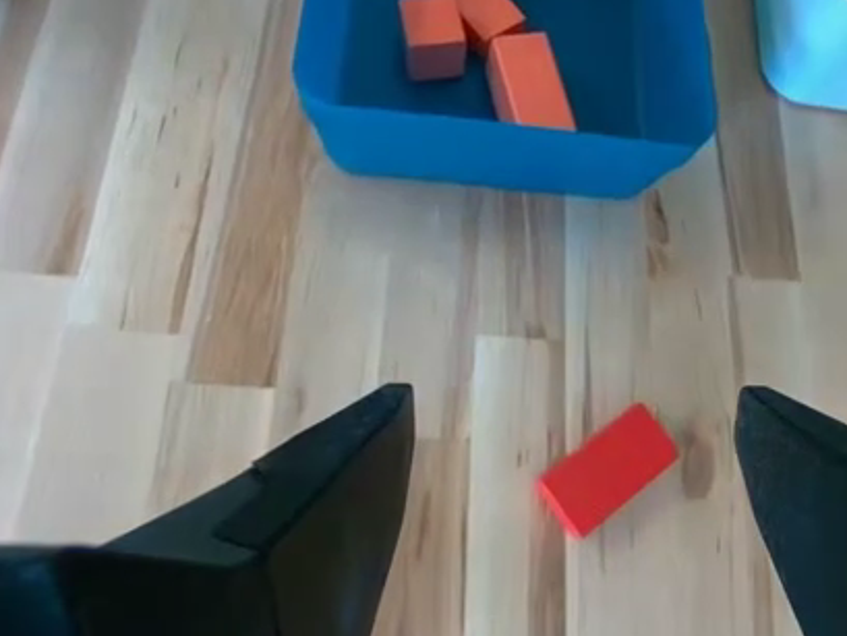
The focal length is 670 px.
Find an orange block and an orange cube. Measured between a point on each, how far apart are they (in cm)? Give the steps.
Orange block: at (529, 92), depth: about 33.4 cm
Orange cube: at (431, 17), depth: about 33.6 cm
Offset across the image: about 6.2 cm
Depth offset = 33.6 - 33.4 = 0.2 cm
Total distance = sqrt(offset across the image^2 + depth offset^2) = sqrt(6.2^2 + 0.2^2) = 6.2 cm
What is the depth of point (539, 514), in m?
0.300
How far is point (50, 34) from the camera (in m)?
0.328
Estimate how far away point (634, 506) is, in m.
0.310
